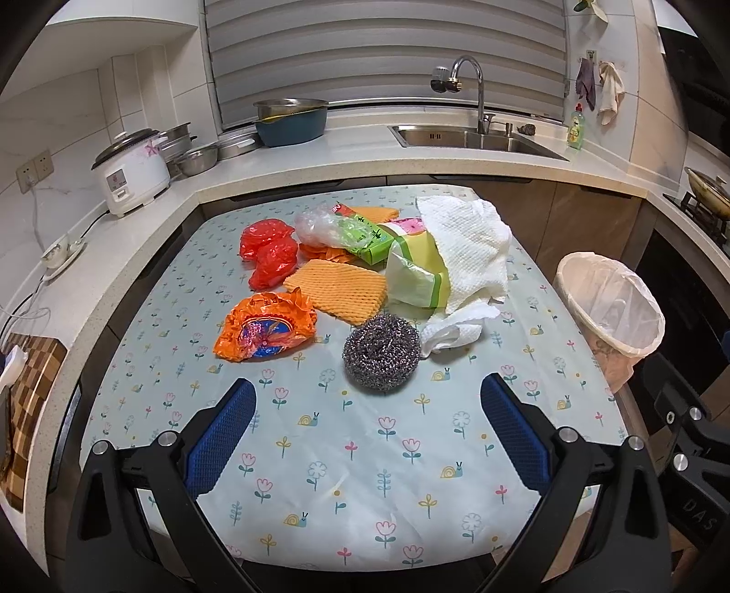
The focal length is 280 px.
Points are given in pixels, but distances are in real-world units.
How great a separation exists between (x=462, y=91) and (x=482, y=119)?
0.679ft

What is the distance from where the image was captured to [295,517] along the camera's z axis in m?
0.17

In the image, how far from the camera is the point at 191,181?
70.5cm

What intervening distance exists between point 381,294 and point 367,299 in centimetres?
1.7

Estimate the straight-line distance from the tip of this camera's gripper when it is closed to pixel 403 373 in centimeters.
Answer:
12.0

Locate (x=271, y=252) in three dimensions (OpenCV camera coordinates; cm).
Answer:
(-13.1, -5.9, 37.0)

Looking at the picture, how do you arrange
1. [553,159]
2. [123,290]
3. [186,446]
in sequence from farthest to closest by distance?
[553,159] > [123,290] > [186,446]

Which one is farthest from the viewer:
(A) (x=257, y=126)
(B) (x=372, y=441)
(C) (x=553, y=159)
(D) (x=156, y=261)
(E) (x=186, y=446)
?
(A) (x=257, y=126)

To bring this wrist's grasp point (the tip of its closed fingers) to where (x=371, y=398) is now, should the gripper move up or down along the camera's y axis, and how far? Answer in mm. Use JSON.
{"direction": "down", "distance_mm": 62}

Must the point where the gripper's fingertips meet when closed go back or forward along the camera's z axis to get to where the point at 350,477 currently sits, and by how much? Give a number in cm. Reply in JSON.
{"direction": "forward", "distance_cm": 6.8}

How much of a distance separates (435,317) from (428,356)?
1.95 inches

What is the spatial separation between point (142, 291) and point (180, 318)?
0.549 feet

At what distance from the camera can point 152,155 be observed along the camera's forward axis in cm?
58.1

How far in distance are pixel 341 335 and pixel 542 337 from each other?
23.5 centimetres

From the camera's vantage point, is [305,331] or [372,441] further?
[305,331]

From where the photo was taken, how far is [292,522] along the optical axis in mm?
168

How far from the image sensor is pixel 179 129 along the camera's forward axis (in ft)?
2.45

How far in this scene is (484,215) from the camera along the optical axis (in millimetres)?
339

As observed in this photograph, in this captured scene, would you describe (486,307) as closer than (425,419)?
No

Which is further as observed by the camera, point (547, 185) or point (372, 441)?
point (547, 185)

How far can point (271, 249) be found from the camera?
1.228 ft

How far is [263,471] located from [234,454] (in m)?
0.04

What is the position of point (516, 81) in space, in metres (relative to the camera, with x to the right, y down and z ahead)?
(0.694, -0.991, 0.871)

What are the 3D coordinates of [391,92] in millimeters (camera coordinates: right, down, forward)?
(109, -862, 961)

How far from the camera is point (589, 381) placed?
22.6cm

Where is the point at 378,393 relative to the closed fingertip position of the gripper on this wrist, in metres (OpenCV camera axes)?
(0.012, 0.058, 0.126)

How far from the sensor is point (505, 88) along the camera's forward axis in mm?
909
